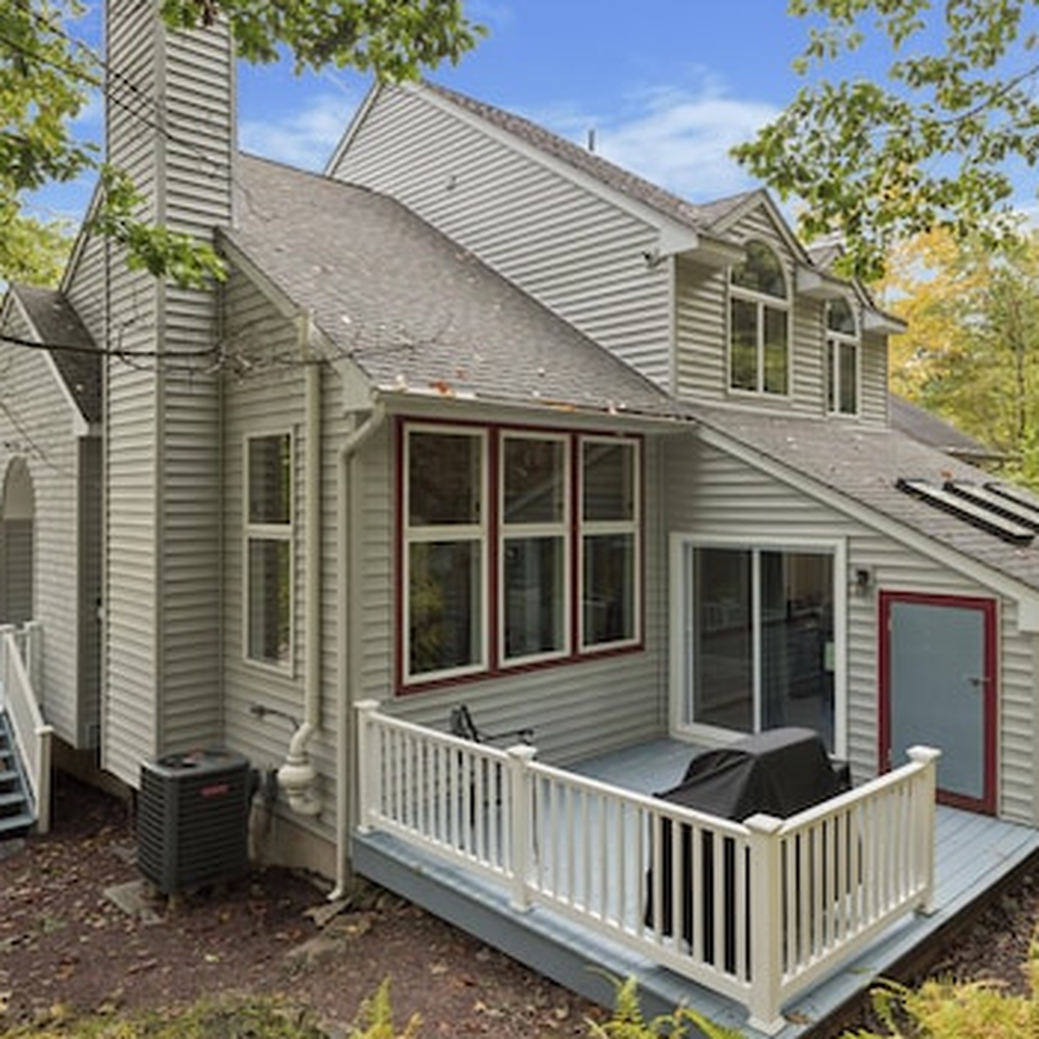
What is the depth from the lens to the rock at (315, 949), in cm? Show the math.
Edges: (287, 965), (342, 938)
Real size across the line of sight ≈ 39.4 cm
Size in the image = √((342 − 287)² + (965 − 938)²) = 61 px
Focal length ≈ 860 px
Depth = focal length × real size ÷ size in the image = 860 × 39.4 ÷ 61 = 555.5 cm
